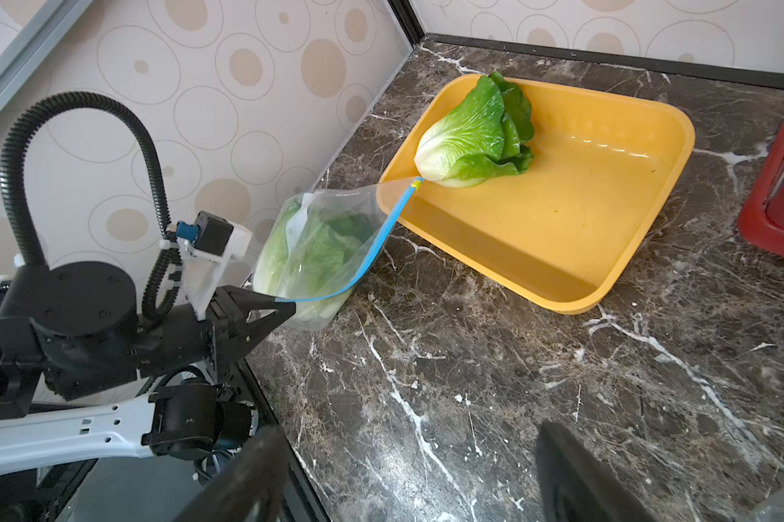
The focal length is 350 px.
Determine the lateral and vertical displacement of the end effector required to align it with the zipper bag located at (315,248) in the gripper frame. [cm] Left 14.1 cm, then down 13.9 cm
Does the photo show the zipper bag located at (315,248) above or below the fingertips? Above
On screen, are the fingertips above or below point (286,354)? Below
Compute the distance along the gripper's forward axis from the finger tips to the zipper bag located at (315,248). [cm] 38.7 cm
